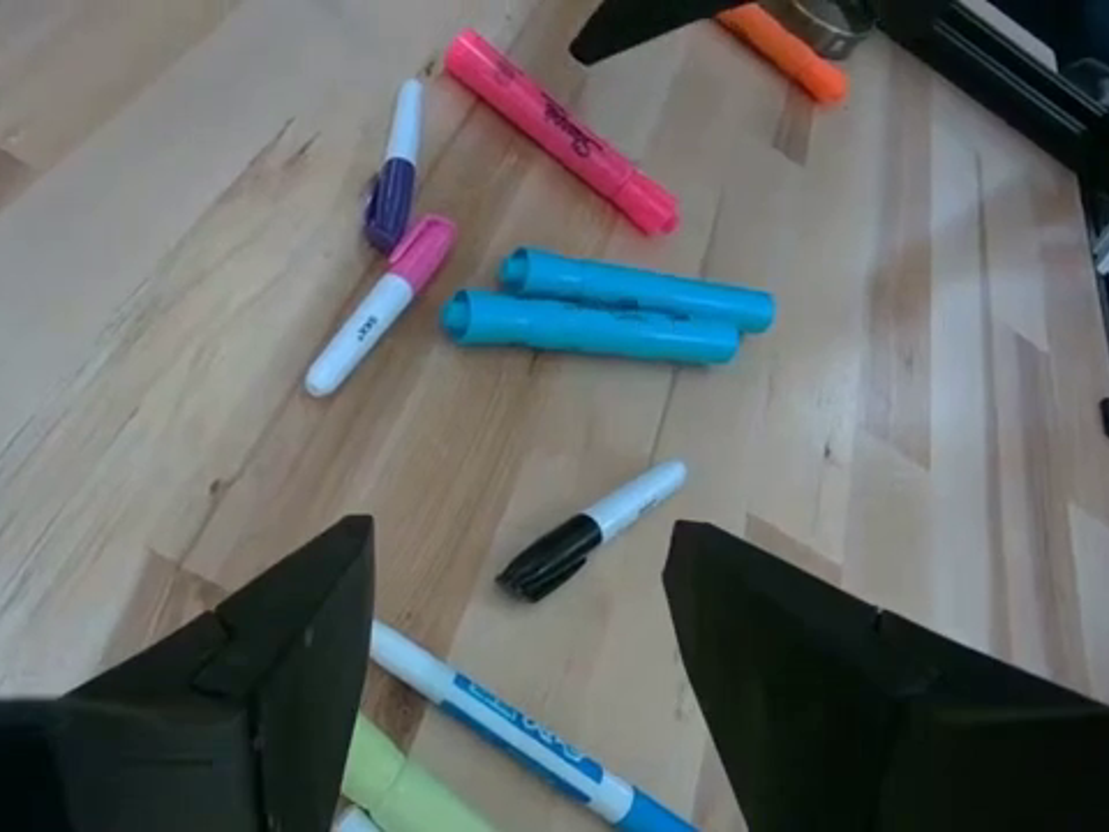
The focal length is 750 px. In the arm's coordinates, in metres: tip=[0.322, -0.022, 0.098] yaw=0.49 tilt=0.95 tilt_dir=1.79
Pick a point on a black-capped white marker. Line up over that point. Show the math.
Black-capped white marker: pixel (553, 555)
Spot straight below the gripper: (352, 698)
Gap right in the image: about 0.055 m
Gap up in the image: about 0.043 m
Image right, in the arm's axes = (cos(yaw), sin(yaw)) = (cos(0.49), sin(0.49)) = (0.882, 0.471)
Image up, in the arm's axes = (-sin(yaw), cos(yaw)) = (-0.471, 0.882)
Move = gap right * image right + gap up * image up = 0.055 * (0.882, 0.471) + 0.043 * (-0.471, 0.882) = (0.028, 0.064) m
Goal = tip + move = (0.322, -0.022) + (0.028, 0.064) = (0.350, 0.042) m
Length of the move = sqrt(0.028^2 + 0.064^2) = 0.070 m
Lined up before moving (within 0.02 m)? 0.070 >= 0.02, so no
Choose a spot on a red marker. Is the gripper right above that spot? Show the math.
Red marker: pixel (481, 68)
Spot straight below the gripper: (352, 698)
Gap right in the image: about 0.029 m
Gap up in the image: about 0.251 m
Image right, in the arm's axes = (cos(yaw), sin(yaw)) = (cos(0.49), sin(0.49)) = (0.882, 0.471)
Image up, in the arm's axes = (-sin(yaw), cos(yaw)) = (-0.471, 0.882)
Move = gap right * image right + gap up * image up = 0.029 * (0.882, 0.471) + 0.251 * (-0.471, 0.882) = (-0.093, 0.235) m
Goal = tip + move = (0.322, -0.022) + (-0.093, 0.235) = (0.229, 0.213) m
Length of the move = sqrt((-0.093)^2 + 0.235^2) = 0.253 m
Lined up (within 0.02 m)? 0.253 >= 0.02, so no
